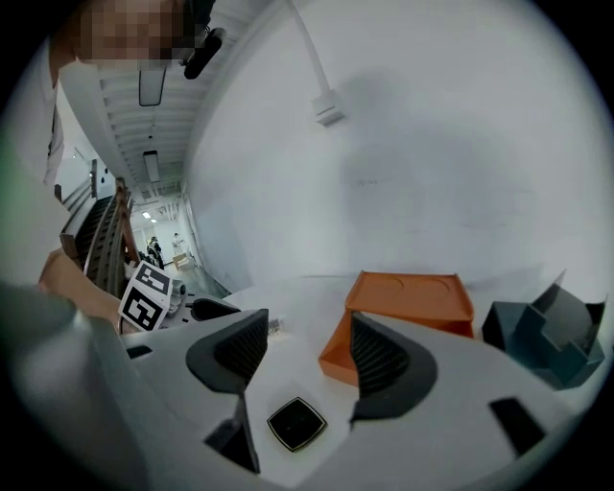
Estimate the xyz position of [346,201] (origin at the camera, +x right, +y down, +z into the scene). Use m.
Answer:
(0.126, -0.132, 0.452)

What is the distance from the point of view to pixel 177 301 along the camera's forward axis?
0.564 ft

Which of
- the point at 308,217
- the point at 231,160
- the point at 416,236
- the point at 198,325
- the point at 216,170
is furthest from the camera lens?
the point at 216,170

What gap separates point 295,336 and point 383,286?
0.24 meters

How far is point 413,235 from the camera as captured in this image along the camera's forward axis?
351 millimetres

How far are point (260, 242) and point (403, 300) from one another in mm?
809

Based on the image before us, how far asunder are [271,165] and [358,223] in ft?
1.54

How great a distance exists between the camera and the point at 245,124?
0.65 metres

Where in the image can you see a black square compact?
(296, 423)

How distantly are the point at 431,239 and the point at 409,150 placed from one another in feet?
0.79

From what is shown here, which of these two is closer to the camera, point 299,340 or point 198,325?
point 198,325

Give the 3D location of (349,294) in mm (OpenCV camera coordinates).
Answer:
(90, 111, 296)

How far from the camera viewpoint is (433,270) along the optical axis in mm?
336

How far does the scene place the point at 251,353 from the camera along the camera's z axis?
0.07 metres

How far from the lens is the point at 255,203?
79.4cm

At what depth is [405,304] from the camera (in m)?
0.24

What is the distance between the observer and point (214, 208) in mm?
1333

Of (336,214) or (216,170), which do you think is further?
(216,170)
